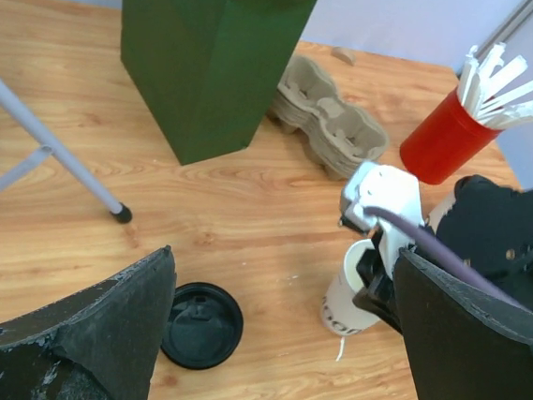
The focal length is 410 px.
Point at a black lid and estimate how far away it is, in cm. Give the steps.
Position in the image: (202, 335)
Edge pixels: (193, 368), (215, 285)
Size in the image = √((215 − 193)² + (368 − 285)²) = 86 px
True size ≈ 8.9 cm
Depth = focal length × true size / size in the image = 410 × 8.9 / 86 = 42.4 cm
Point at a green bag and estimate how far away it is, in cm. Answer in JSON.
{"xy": [210, 33], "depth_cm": 38.8}
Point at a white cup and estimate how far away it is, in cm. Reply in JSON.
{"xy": [346, 318], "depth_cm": 47.0}
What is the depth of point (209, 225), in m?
0.525
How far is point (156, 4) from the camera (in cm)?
45.4
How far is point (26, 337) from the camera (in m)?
0.070
